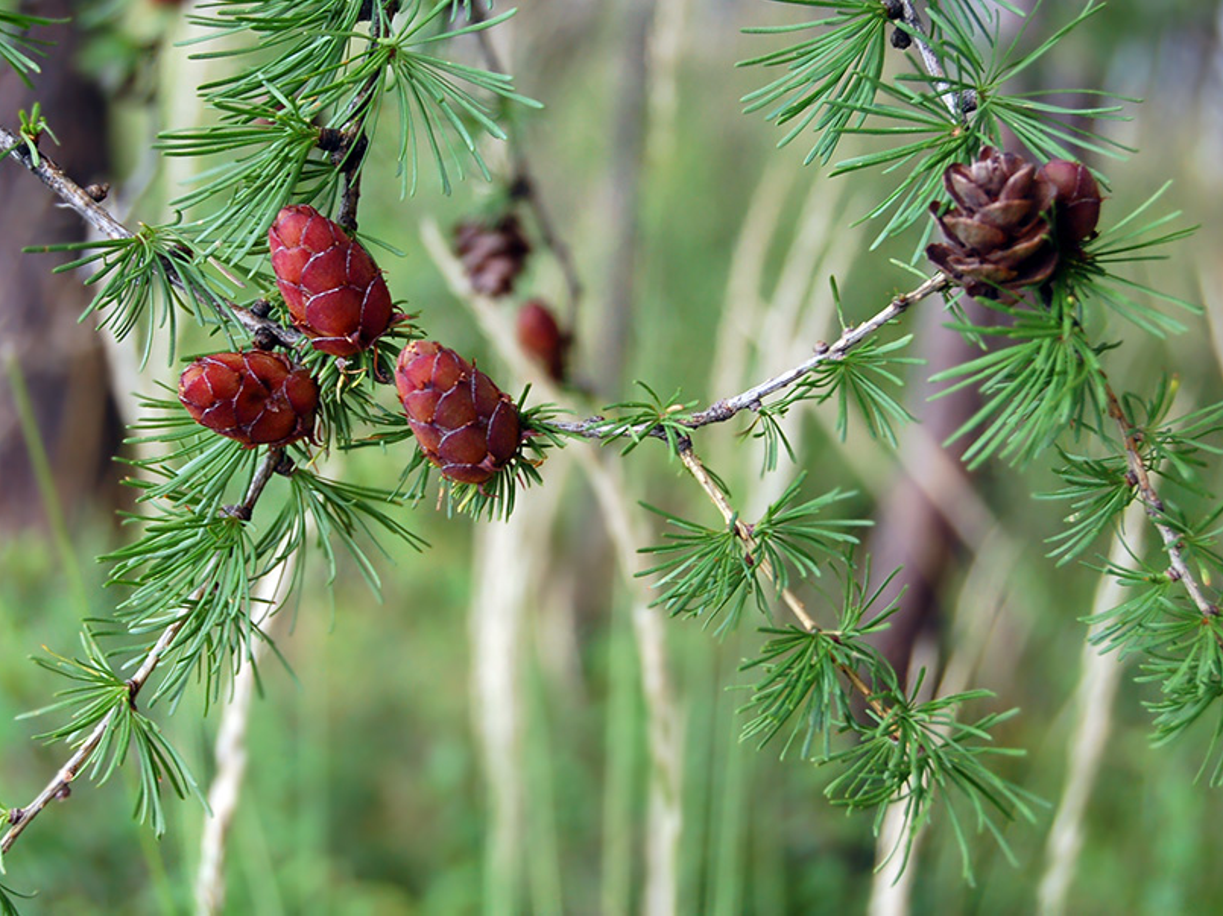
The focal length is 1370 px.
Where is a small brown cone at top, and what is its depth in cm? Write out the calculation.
Pixel: (997, 225)
Endpoints: (995, 149), (997, 296)
Apparent size = sqrt((997 - 995)^2 + (296 - 149)^2) = 147 px
Physical size: about 2.6 cm
Distance = focal length * physical size / apparent size = 1370 * 2.6 / 147 = 24.2 cm
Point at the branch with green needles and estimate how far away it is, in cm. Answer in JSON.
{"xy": [104, 726], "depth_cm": 26.8}
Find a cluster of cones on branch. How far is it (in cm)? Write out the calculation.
Pixel: (351, 328)
Endpoints: (201, 359), (521, 435)
Apparent size = sqrt((521 - 201)^2 + (435 - 359)^2) = 329 px
Physical size: about 6.2 cm
Distance = focal length * physical size / apparent size = 1370 * 6.2 / 329 = 25.8 cm
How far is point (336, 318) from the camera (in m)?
0.258
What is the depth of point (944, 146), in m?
0.262
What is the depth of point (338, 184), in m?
0.281
